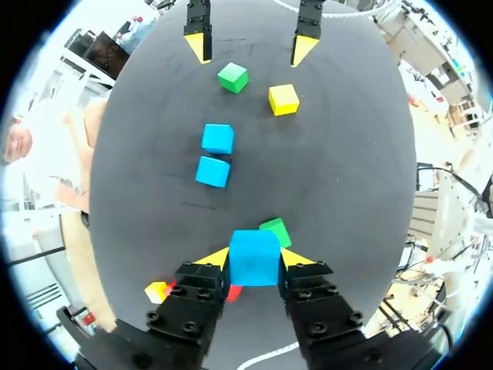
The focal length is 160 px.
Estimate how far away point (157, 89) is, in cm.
21.6
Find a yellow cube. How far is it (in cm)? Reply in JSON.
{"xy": [283, 98], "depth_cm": 17.4}
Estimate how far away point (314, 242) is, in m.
0.203
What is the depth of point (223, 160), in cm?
21.0
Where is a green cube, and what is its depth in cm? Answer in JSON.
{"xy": [233, 76], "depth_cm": 17.8}
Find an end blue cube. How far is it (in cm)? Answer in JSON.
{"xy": [212, 171], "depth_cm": 18.1}
